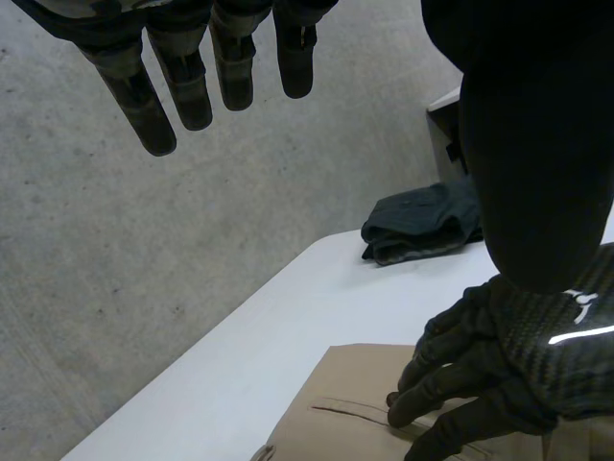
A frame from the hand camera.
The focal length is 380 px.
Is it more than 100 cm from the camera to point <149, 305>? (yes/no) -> No
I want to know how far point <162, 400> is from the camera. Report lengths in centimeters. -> 57.0 cm
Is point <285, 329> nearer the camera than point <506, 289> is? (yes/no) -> No
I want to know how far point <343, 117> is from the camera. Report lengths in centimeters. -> 120.9 cm
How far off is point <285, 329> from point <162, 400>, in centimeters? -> 21.4 cm
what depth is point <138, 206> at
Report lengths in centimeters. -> 69.0 cm
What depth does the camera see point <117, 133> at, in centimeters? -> 68.3 cm
